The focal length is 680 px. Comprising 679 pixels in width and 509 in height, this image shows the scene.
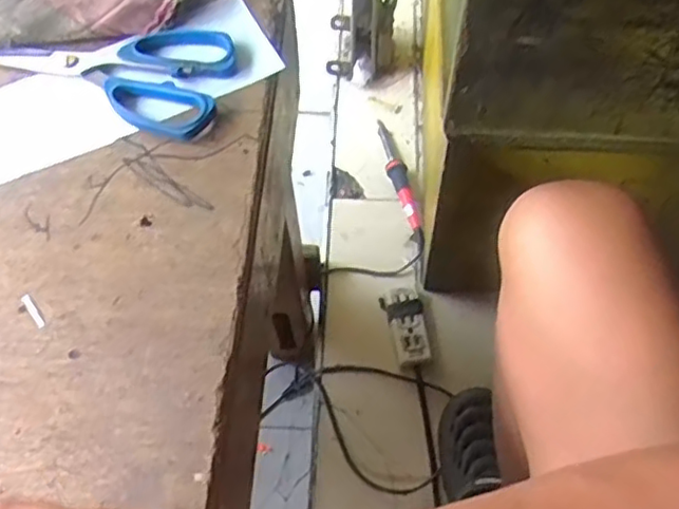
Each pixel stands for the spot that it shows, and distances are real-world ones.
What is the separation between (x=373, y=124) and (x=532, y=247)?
0.711 m

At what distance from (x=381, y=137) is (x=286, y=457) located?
0.519 meters

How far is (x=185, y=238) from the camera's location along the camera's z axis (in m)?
0.413

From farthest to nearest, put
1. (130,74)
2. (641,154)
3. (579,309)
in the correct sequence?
(641,154)
(130,74)
(579,309)

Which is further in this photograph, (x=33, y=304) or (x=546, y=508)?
(x=33, y=304)

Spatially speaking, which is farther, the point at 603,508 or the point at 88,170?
the point at 88,170

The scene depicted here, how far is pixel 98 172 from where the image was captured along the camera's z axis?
436mm

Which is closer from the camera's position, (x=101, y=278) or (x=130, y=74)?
(x=101, y=278)

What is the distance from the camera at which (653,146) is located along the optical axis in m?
0.623

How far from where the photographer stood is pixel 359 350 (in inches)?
35.58

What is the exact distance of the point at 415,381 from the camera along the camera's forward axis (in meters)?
0.871

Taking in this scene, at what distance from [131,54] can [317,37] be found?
0.870 m

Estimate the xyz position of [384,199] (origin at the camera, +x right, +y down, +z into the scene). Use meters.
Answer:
(0.069, -0.085, 1.029)

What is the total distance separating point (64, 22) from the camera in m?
0.480

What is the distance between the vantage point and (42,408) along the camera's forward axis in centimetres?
36.1

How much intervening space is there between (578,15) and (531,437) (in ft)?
1.042

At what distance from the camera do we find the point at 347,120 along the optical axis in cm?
112.8

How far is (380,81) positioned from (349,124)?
0.360 ft

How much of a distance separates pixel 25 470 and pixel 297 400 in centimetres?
70.2

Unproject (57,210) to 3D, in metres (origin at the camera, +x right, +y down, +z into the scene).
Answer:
(-0.172, -0.027, 0.421)

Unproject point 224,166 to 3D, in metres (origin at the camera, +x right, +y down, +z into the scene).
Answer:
(-0.074, -0.057, 0.438)

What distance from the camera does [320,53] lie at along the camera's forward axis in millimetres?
1250

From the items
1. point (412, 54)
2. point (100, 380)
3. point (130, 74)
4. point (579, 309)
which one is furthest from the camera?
point (412, 54)
